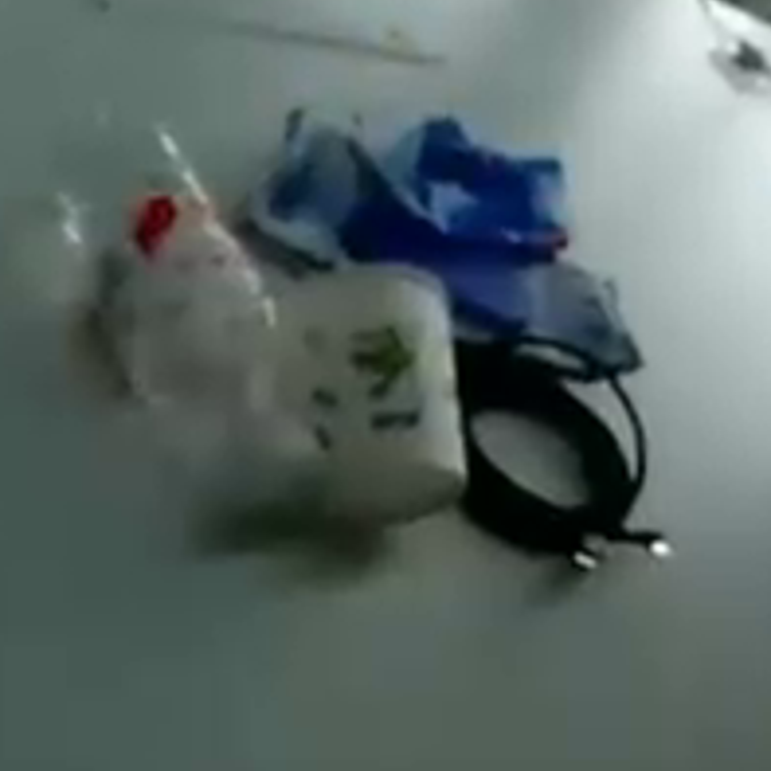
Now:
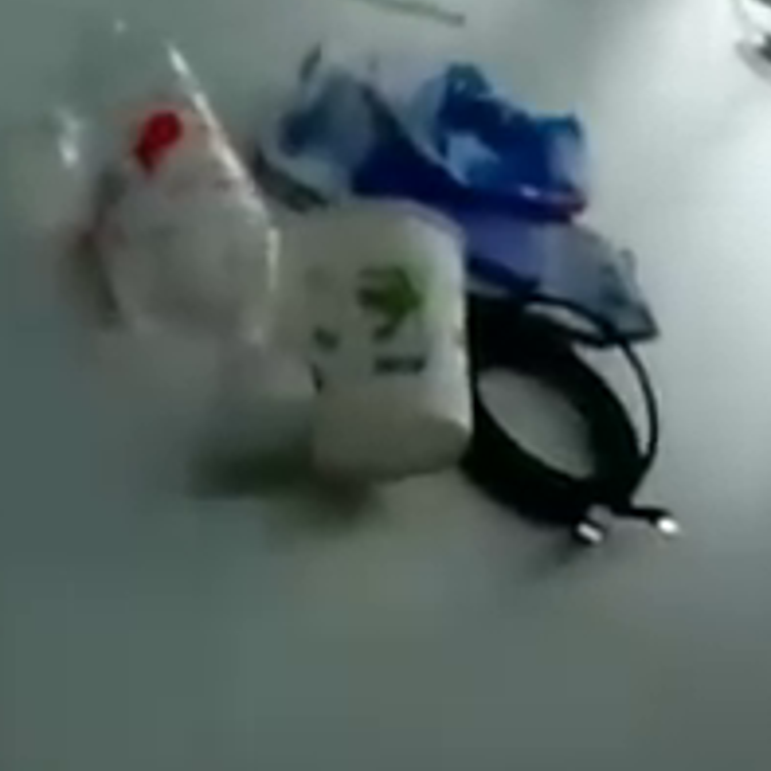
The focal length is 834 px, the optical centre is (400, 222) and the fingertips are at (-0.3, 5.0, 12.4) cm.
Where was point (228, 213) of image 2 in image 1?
[227, 286]
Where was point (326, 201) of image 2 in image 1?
[320, 265]
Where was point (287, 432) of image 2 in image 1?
[294, 486]
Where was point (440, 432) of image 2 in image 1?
[437, 478]
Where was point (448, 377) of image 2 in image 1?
[441, 428]
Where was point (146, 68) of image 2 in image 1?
[139, 153]
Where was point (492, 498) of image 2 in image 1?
[489, 534]
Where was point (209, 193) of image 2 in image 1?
[207, 269]
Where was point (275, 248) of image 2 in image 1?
[273, 315]
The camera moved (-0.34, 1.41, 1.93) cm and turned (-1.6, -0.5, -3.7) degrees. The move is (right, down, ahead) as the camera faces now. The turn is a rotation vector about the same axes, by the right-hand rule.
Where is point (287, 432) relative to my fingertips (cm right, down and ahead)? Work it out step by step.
In image 1: (294, 486)
Lens distortion: too large to triangulate
Depth ≈ 28.4 cm
Right of the camera ≈ -3.9 cm
Down from the camera ≈ 7.3 cm
Offset = (right, down, depth) − fingertips = (-3.9, 7.3, 28.4) − (-0.3, 5.0, 12.4) = (-3.6, 2.3, 16.0) cm
Would closing now pinch that exact spot? no
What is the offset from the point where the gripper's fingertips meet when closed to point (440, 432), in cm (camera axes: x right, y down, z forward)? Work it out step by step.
In image 1: (437, 478)
Lens distortion: too large to triangulate
Depth ≈ 25.9 cm
Right of the camera ≈ 1.3 cm
Down from the camera ≈ 6.7 cm
Offset = (right, down, depth) − fingertips = (1.3, 6.7, 25.9) − (-0.3, 5.0, 12.4) = (1.6, 1.7, 13.5) cm
Would closing now pinch that exact spot? no
